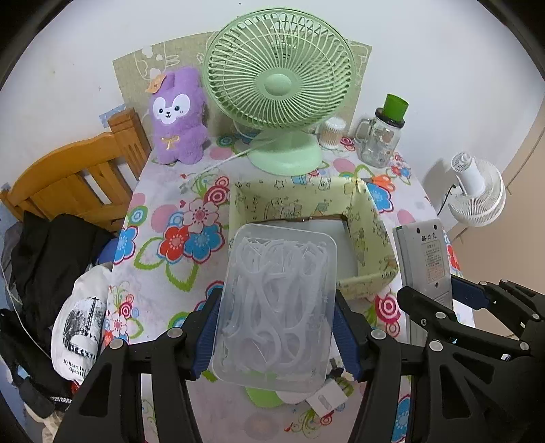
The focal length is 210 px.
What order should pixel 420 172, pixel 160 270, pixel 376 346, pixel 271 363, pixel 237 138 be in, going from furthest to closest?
pixel 420 172 > pixel 237 138 > pixel 160 270 > pixel 271 363 > pixel 376 346

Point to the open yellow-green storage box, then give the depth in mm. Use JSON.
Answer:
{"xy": [370, 235], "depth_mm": 270}

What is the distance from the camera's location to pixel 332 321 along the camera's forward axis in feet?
0.32

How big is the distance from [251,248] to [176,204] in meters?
0.32

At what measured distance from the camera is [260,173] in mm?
421

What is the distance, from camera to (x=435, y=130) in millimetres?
486

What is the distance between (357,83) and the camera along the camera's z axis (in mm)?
385

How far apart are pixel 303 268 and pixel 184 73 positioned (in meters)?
0.45

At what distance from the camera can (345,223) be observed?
0.35m

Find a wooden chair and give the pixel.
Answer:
(75, 181)

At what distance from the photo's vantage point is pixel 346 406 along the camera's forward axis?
0.693 feet

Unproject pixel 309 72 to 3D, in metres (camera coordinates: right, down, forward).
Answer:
(0.043, -0.206, 0.198)

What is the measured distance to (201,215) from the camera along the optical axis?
14.10 inches

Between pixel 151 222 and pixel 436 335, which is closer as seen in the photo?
pixel 436 335

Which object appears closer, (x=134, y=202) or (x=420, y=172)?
(x=134, y=202)

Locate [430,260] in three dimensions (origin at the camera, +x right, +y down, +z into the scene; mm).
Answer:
(115, 17, 122)

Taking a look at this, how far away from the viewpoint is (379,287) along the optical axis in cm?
23.8

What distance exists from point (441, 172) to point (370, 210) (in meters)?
0.76

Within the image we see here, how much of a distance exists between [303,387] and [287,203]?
0.833 ft
